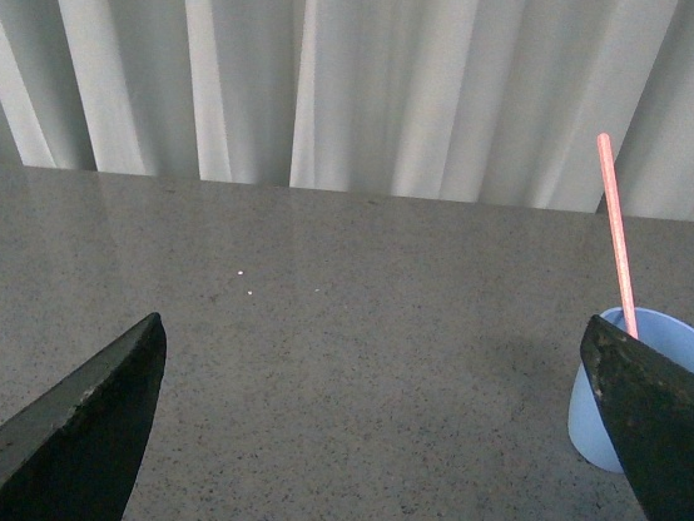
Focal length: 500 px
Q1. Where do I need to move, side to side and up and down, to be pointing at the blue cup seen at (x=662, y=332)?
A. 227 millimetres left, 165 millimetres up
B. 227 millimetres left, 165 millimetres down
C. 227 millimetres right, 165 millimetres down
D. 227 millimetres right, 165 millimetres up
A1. C

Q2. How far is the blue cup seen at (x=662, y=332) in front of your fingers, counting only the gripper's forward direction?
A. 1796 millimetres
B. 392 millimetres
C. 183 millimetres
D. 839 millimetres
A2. C

